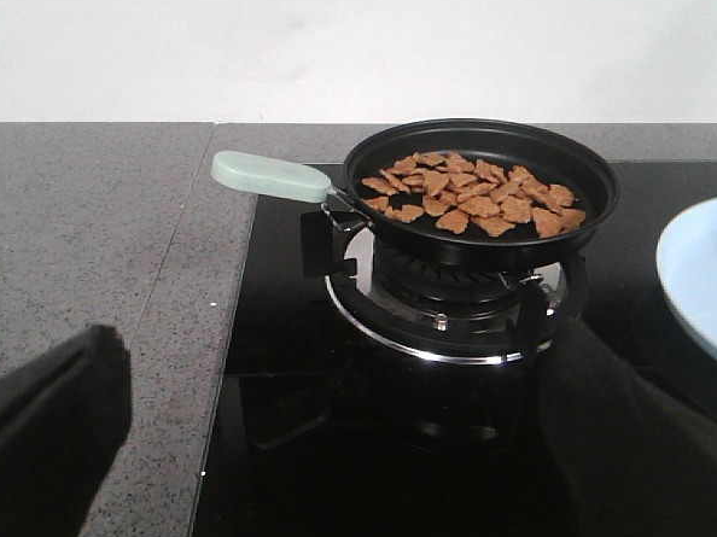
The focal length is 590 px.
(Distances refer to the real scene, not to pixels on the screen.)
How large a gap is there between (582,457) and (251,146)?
0.538 meters

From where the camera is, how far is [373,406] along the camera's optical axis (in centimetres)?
32.9

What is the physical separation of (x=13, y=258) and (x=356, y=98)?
359 millimetres

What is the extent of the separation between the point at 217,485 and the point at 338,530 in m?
0.063

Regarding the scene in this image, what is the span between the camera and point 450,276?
363 millimetres

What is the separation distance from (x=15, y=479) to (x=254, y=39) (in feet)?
1.881

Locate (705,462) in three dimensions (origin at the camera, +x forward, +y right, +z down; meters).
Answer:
(0.071, 0.040, 0.023)

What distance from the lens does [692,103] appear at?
2.115ft

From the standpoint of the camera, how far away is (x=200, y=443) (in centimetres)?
31.3

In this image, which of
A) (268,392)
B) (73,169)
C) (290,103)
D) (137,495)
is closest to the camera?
(137,495)

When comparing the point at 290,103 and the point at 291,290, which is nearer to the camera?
the point at 291,290

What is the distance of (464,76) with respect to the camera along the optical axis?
0.614 m

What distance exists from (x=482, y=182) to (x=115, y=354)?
0.325 meters

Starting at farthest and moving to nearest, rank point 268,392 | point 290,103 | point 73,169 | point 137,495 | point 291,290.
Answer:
point 290,103
point 73,169
point 291,290
point 268,392
point 137,495

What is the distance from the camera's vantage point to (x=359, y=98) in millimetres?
625

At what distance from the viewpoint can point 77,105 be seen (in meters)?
0.619

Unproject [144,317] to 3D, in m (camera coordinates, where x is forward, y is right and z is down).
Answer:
(0.388, -0.140, 0.032)

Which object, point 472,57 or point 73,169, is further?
point 472,57

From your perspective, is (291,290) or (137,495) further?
(291,290)

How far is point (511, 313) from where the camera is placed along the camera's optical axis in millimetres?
370

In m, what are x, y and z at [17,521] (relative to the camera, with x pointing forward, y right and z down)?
(0.072, -0.041, 0.030)

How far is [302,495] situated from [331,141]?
1.297 feet

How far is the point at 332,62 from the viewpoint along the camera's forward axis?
59.9cm
